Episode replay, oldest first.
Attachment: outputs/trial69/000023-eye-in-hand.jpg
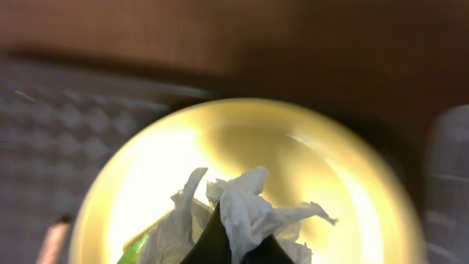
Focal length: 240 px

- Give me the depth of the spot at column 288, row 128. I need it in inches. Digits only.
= 5.3
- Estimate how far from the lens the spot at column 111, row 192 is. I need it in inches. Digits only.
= 5.4
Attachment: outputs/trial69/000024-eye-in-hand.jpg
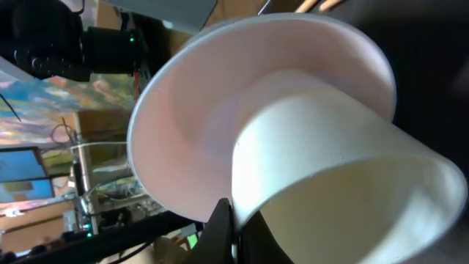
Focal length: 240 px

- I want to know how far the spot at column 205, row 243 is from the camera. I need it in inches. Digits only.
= 2.5
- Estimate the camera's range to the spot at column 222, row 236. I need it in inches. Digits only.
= 2.6
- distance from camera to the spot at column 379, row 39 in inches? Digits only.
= 4.8
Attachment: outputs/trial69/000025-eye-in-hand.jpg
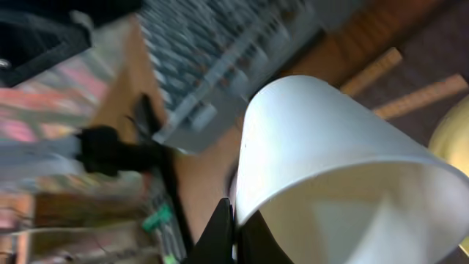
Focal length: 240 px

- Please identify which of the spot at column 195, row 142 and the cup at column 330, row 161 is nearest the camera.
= cup at column 330, row 161
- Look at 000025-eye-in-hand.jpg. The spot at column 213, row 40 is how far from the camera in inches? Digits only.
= 18.3
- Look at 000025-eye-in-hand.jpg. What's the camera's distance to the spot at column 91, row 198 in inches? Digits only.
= 62.3
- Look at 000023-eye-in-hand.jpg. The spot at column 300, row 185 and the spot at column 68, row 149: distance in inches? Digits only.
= 5.9
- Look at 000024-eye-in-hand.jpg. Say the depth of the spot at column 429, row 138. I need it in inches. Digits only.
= 4.3
